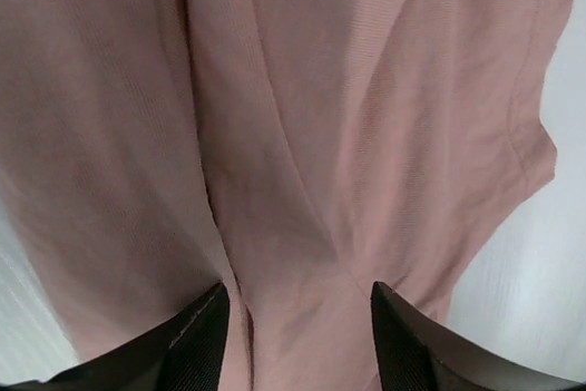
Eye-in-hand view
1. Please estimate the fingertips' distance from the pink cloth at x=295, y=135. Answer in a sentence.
The Euclidean distance from the gripper fingertips to the pink cloth is 2.0 inches.
